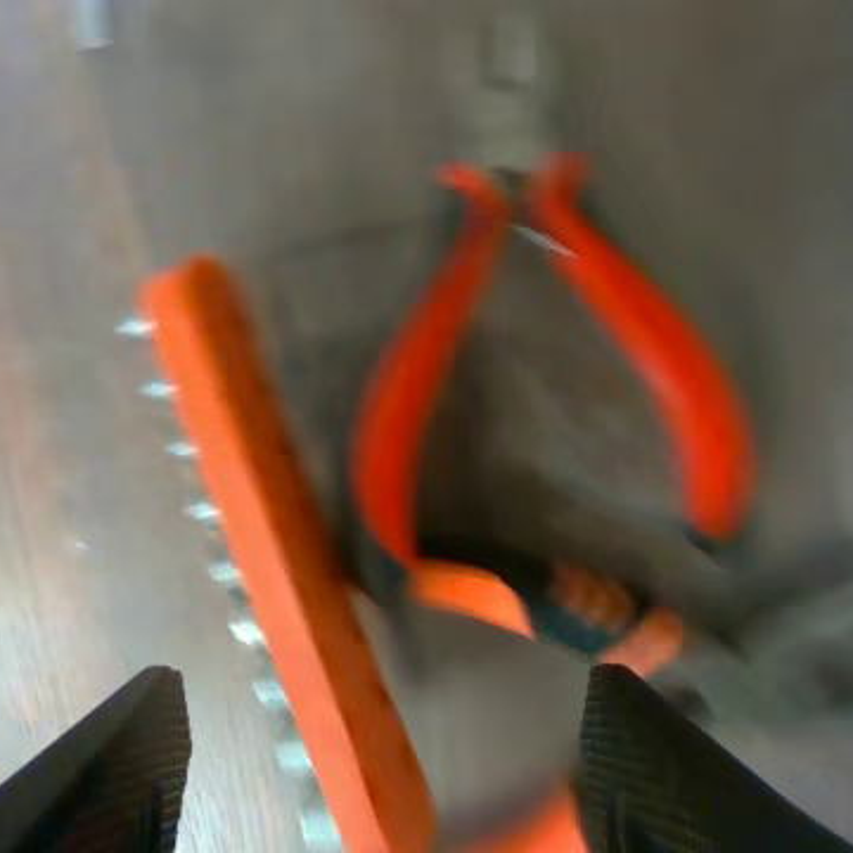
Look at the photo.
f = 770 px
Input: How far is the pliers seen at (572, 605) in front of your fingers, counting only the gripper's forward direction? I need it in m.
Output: Approximately 0.052 metres.
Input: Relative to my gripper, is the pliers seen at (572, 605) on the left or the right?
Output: Right.
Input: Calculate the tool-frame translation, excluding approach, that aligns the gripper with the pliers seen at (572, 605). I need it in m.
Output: 0.040 metres to the right and 0.025 metres down.
